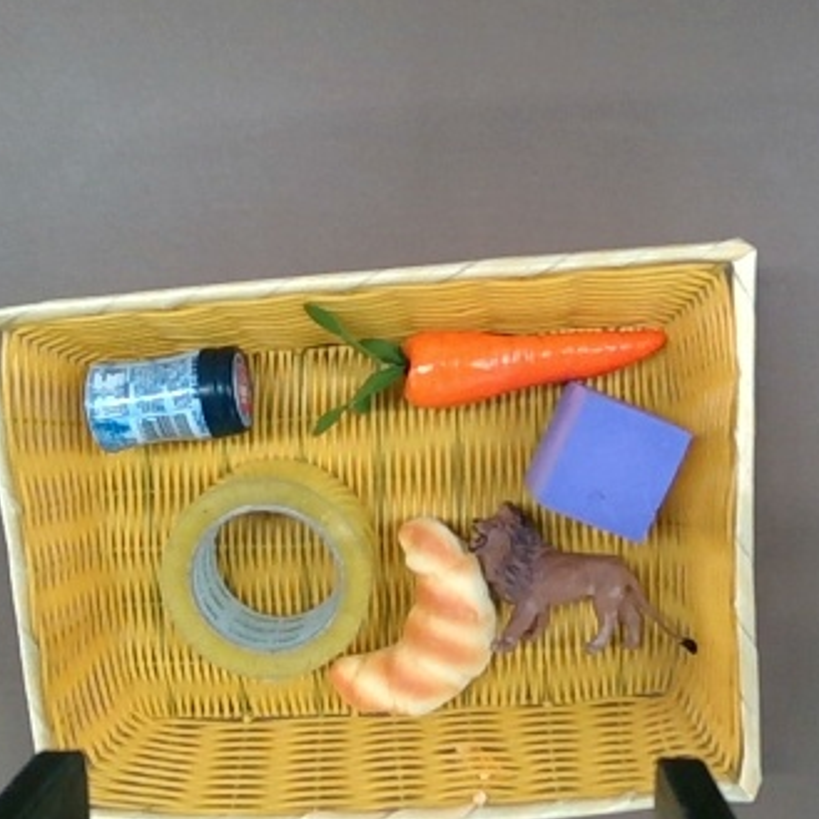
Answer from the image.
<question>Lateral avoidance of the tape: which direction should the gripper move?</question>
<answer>right</answer>
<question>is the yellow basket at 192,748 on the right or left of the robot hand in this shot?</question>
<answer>left</answer>
